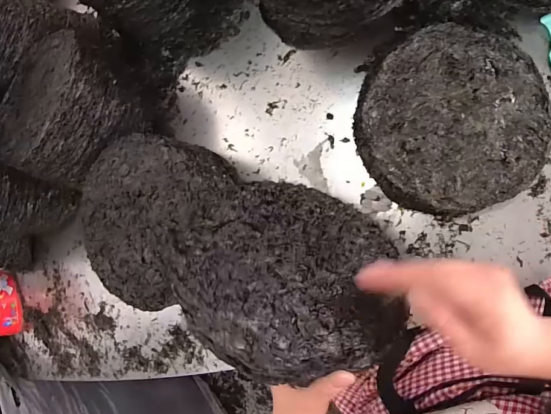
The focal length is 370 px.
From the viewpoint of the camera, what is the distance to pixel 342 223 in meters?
0.337

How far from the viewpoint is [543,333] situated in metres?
0.197

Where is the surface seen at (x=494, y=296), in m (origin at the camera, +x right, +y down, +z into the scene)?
(0.133, 0.059, 0.197)

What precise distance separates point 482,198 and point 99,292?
59.8cm

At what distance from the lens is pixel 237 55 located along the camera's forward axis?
0.486 metres

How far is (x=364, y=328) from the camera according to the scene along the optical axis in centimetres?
26.2

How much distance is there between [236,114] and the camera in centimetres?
47.8

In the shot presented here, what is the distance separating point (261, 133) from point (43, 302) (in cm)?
60.9

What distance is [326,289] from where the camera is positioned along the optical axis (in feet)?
0.902

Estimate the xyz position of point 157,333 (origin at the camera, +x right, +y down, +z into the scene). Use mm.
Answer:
(-188, 191, 527)

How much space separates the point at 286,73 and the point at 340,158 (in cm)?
13.5

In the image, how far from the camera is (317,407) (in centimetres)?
25.7

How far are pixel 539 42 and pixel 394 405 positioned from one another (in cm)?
45.9

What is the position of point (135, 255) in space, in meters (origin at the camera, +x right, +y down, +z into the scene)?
(-0.164, 0.056, 0.404)

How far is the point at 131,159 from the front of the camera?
0.408 metres

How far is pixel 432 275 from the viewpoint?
21.4cm
